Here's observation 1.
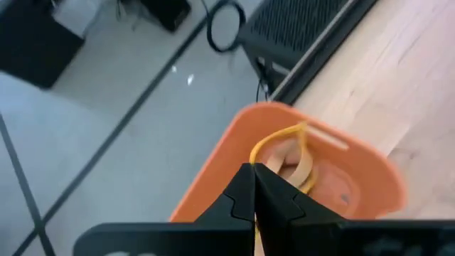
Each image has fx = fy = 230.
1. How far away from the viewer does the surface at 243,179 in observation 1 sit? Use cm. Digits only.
9
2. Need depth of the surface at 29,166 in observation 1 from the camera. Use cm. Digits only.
182
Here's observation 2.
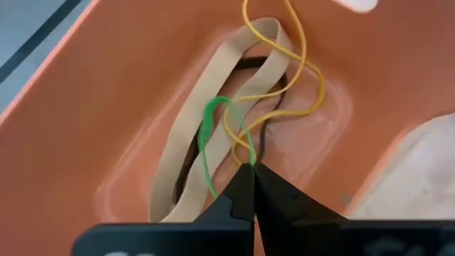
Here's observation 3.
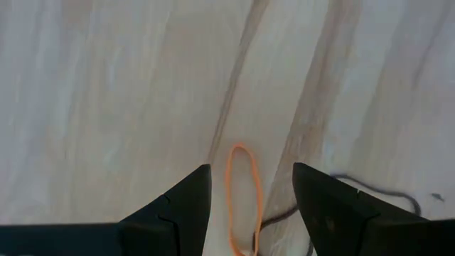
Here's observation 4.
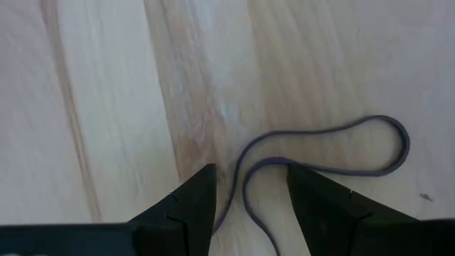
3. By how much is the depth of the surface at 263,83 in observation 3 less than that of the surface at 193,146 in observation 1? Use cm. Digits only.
112
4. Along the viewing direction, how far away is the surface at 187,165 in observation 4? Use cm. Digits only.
11
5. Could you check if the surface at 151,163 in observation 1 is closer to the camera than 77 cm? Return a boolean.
False
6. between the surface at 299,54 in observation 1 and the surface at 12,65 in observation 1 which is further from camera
surface at 12,65 in observation 1
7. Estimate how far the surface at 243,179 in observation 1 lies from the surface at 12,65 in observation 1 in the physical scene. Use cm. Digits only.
240
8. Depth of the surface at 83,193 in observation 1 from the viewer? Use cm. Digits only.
151
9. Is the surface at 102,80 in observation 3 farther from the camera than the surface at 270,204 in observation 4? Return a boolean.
True
